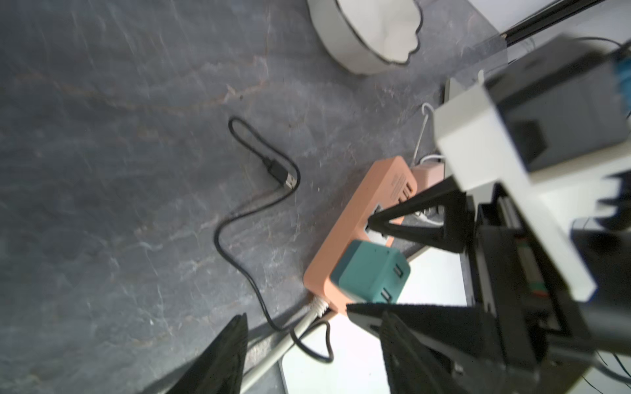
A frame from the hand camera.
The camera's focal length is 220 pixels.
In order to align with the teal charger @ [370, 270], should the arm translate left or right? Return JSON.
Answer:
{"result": "right"}
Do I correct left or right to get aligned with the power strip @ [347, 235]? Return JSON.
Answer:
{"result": "right"}
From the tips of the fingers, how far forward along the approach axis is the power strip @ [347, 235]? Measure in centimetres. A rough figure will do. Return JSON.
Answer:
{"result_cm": 10}
